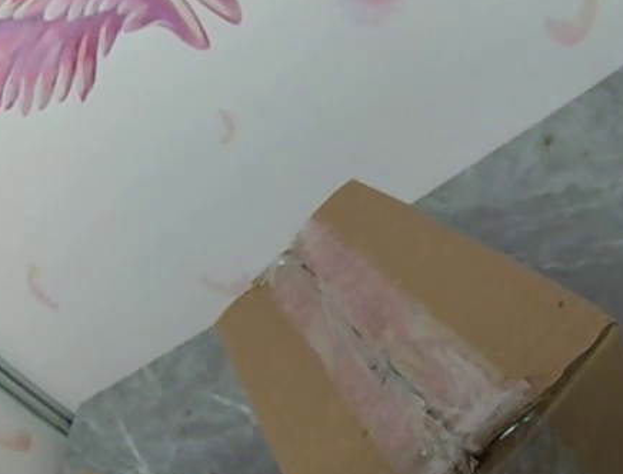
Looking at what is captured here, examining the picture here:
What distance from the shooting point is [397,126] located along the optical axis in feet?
1.984

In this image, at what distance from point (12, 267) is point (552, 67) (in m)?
0.693

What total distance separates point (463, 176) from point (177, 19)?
330 millimetres

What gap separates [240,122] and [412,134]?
0.576ft

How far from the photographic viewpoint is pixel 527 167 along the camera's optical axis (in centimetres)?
55.3

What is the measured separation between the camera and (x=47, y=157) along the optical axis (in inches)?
25.12

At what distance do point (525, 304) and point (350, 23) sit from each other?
40.4 centimetres

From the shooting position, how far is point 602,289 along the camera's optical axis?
398mm

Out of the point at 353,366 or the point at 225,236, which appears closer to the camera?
the point at 353,366

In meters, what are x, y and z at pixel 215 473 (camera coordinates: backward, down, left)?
(-0.537, 0.224, 0.089)

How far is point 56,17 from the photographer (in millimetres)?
549

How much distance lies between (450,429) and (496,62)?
0.452 m

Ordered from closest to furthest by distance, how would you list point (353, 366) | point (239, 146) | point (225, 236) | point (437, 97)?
point (353, 366)
point (437, 97)
point (239, 146)
point (225, 236)

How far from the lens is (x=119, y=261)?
2.337ft

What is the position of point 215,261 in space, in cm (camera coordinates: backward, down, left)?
(-70.6, 2.9, 11.3)

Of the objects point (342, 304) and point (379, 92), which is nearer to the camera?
point (342, 304)

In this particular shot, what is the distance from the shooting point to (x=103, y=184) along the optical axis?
25.82 inches

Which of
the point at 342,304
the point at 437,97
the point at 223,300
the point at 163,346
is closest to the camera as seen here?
the point at 342,304

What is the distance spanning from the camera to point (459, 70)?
0.568 meters

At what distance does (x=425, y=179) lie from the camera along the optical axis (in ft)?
2.085

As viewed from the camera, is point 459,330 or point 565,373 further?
point 459,330

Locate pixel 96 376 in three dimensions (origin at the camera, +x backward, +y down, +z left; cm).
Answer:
(-82.8, 20.4, 31.1)

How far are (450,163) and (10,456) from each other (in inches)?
28.50
